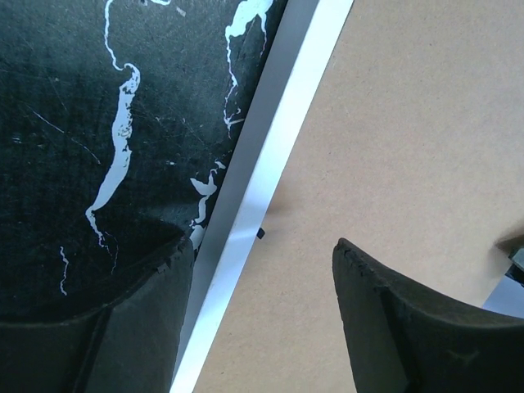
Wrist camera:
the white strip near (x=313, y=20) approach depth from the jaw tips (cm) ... 4
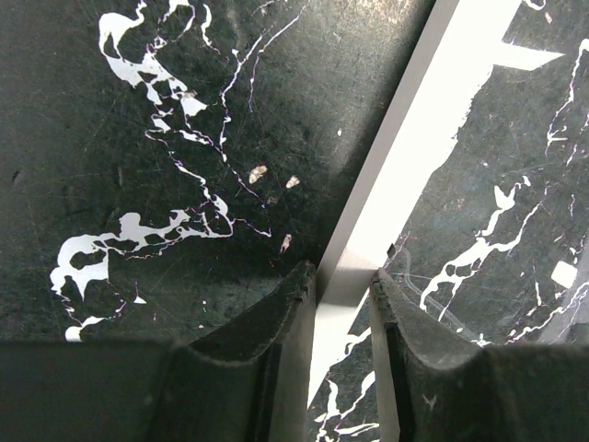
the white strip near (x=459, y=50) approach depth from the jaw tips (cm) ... 3
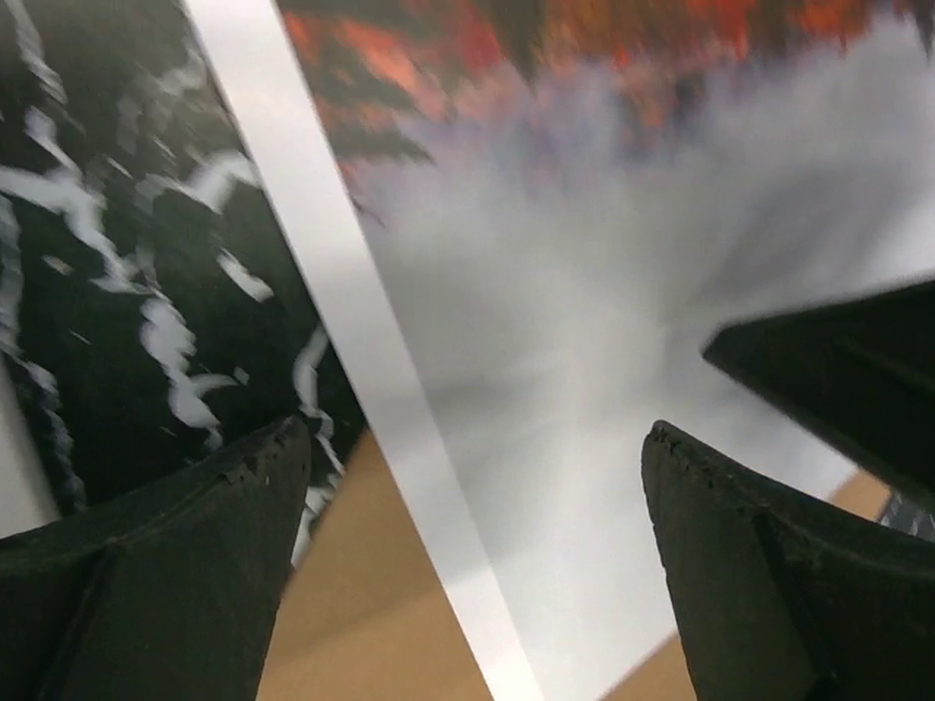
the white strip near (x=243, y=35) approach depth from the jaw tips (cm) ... 4
